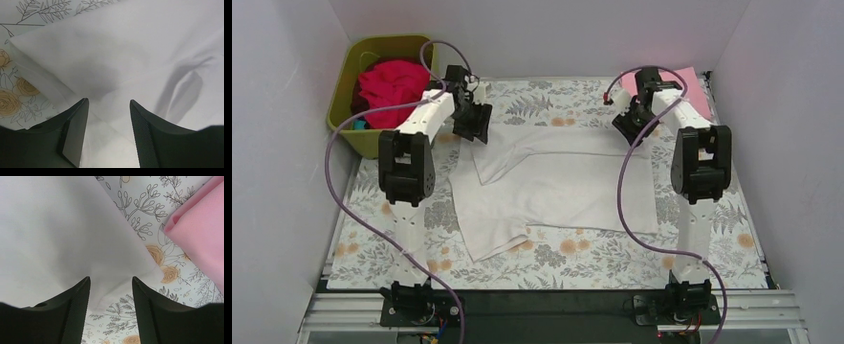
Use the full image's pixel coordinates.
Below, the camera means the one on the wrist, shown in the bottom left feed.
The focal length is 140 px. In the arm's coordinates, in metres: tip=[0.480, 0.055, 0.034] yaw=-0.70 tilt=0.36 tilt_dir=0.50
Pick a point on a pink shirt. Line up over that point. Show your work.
Pink shirt: pixel (203, 225)
Going straight down, the gripper lands at: (109, 270)
Error right in the image ~ 0.084 m
Error up in the image ~ 0.058 m
Image right, in the arm's axes = (cos(yaw), sin(yaw)) = (cos(-0.70), sin(-0.70)) = (0.765, -0.644)
Image up, in the arm's axes = (-sin(yaw), cos(yaw)) = (0.644, 0.765)
Move = error right * image right + error up * image up = 0.084 * (0.765, -0.644) + 0.058 * (0.644, 0.765) = (0.102, -0.010) m
Target = tip + move = (0.480, 0.055) + (0.102, -0.010) = (0.582, 0.045) m
Length of the move = sqrt(0.102**2 + (-0.010)**2) = 0.102 m
Already lined up (within 0.02 m)? 0.102 >= 0.02, so no
